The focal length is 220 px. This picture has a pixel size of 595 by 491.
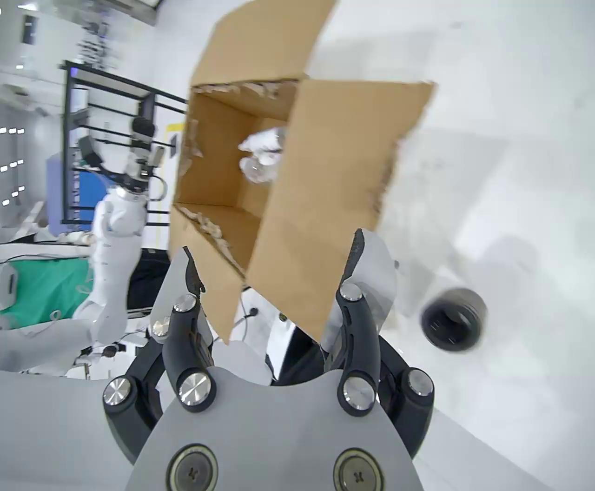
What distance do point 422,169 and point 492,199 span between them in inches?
3.38

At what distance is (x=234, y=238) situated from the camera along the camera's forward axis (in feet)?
1.287

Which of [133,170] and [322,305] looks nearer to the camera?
[322,305]

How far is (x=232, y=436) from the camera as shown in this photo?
5.1 centimetres

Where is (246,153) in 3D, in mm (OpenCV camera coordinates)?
(-90, -203, 517)

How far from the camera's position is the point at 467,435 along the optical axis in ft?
0.796

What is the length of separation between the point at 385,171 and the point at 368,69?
274mm

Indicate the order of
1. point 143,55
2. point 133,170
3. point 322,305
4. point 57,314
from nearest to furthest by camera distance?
point 322,305, point 133,170, point 57,314, point 143,55

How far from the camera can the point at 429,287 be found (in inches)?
10.89

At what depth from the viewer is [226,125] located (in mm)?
460

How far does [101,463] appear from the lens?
10.09 inches

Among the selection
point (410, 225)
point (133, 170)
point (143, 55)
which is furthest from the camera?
point (143, 55)

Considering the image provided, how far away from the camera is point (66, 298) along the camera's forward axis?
761mm

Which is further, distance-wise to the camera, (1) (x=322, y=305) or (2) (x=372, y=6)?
(2) (x=372, y=6)

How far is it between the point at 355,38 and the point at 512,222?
35.2 centimetres

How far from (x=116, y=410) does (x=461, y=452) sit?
0.390 m

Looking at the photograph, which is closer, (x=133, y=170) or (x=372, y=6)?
(x=372, y=6)

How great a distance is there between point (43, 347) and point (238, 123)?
0.636 meters

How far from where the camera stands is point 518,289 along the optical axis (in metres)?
0.213

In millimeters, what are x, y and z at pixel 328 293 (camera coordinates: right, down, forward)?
(40, 49, 207)

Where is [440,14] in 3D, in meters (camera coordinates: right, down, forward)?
(0.201, -0.290, 0.247)

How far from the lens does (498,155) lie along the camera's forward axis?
0.221 meters

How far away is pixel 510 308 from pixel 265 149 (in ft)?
1.307
